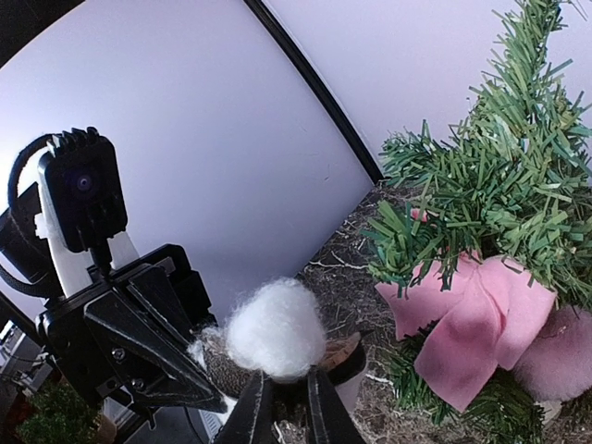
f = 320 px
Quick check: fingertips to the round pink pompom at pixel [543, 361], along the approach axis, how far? Still 1.3 cm.
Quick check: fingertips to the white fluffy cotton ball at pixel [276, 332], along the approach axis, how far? Still 0.7 cm.
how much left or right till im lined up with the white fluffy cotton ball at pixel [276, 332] Roughly 0.4 cm to the left.
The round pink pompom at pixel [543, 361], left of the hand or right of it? Should be right.
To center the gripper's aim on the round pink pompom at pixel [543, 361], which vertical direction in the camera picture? It's down.
